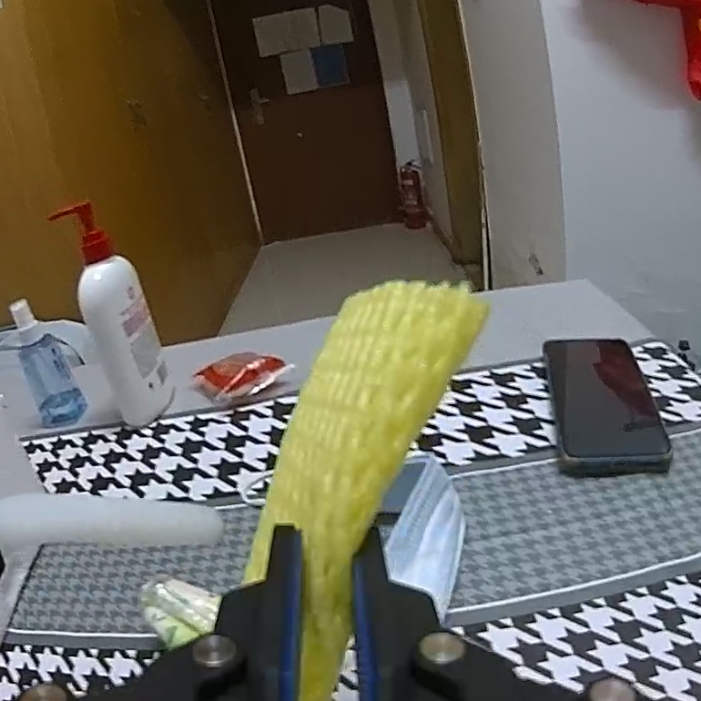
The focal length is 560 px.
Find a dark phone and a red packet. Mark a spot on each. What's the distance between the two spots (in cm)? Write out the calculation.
Dark phone: at (606, 407), depth ≈ 35.3 cm
Red packet: at (242, 375), depth ≈ 46.8 cm
Difference across the image ≈ 26.6 cm
Depth difference = 46.8 - 35.3 = 11.5 cm
Total distance = √(difference across the image² + depth difference²) = √(26.6² + 11.5²) = 29.0 cm
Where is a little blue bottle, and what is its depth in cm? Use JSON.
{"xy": [46, 370], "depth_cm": 49.0}
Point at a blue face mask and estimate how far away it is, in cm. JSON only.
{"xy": [420, 530], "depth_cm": 27.3}
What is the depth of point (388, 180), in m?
3.676
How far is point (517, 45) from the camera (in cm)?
120.7
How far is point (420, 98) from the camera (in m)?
2.958
